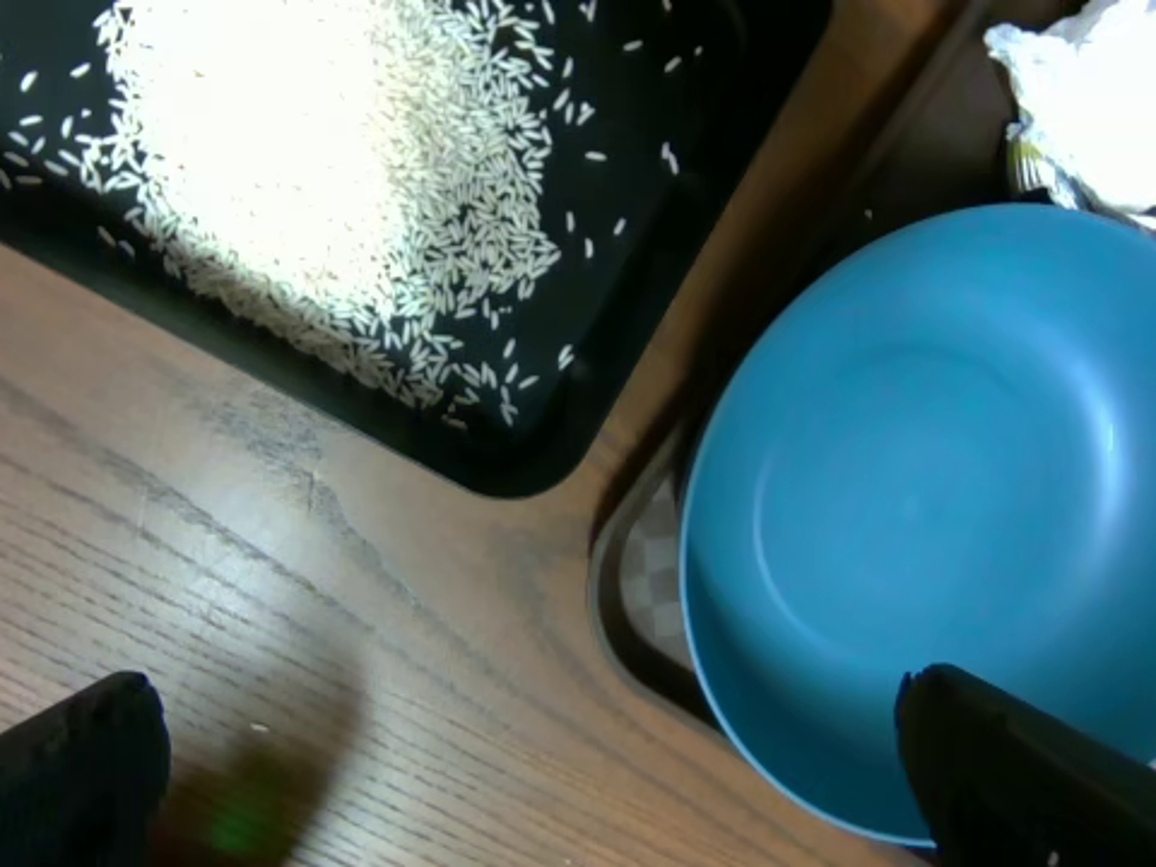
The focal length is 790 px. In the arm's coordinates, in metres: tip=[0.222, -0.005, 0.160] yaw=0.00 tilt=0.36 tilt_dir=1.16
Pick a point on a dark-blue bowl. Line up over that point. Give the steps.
Dark-blue bowl: at (988, 492)
Spot straight below the gripper: (454, 493)
Gap right in the picture: about 0.196 m
Gap up in the picture: about -0.010 m
Picture right, in the arm's axes = (cos(yaw), sin(yaw)) = (cos(0.00), sin(0.00)) = (1.000, 0.000)
Picture up, in the arm's axes = (-sin(yaw), cos(yaw)) = (0.000, 1.000)
Move = gap right * picture right + gap up * picture up = 0.196 * (1.000, 0.000) + (-0.010) * (0.000, 1.000) = (0.196, -0.010) m
Target = tip + move = (0.222, -0.005) + (0.196, -0.010) = (0.418, -0.015) m
Length of the move = sqrt(0.196^2 + (-0.010)^2) = 0.196 m
Lined up already (within 0.02 m)? 0.196 >= 0.02, so no
